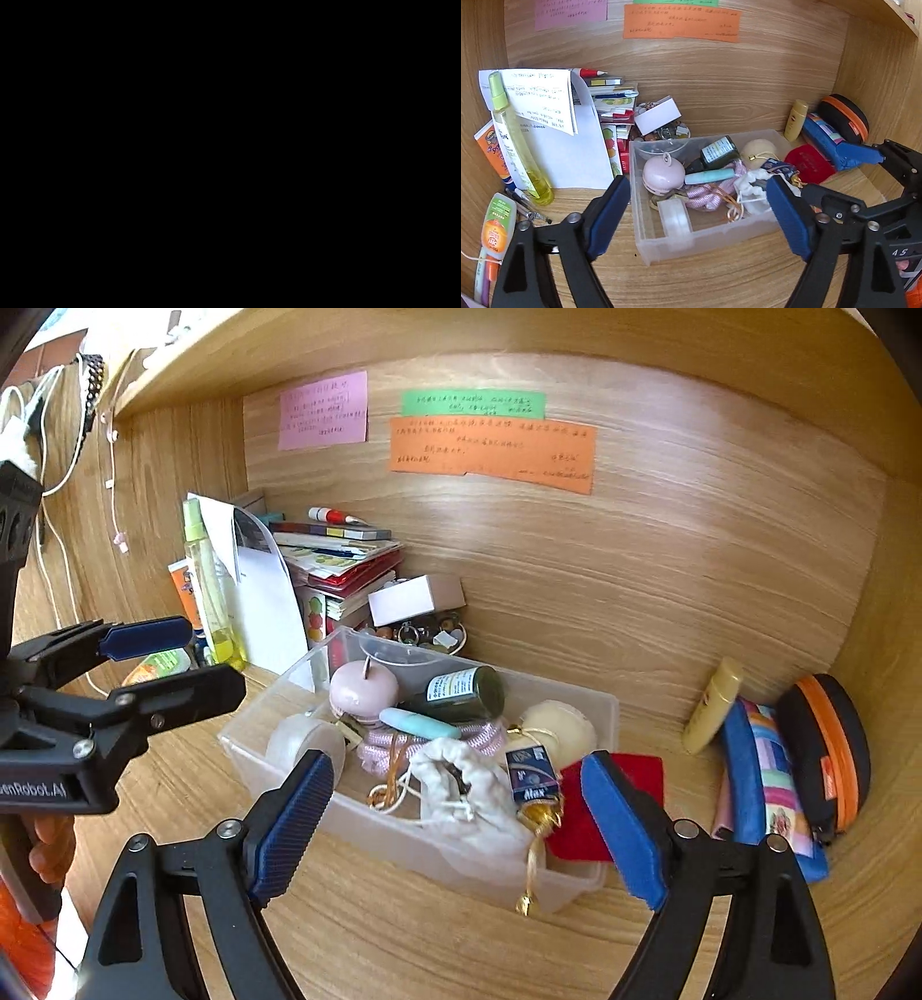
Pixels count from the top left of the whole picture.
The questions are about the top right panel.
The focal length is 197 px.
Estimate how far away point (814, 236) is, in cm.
6.1
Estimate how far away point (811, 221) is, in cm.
6.8
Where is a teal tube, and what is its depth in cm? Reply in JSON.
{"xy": [710, 176], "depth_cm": 27.4}
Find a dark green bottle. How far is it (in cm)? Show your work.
Pixel: (718, 152)
Endpoints: (704, 147), (716, 169)
Size in pixels = √((716 − 704)² + (169 − 147)²) = 25 px
Physical size ≈ 3.7 cm
Depth = focal length × physical size / size in pixels = 197 × 3.7 / 25 = 29.2 cm
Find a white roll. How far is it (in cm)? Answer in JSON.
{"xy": [674, 217], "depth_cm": 19.2}
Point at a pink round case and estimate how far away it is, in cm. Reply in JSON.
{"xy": [663, 176], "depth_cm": 25.8}
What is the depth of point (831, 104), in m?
0.395
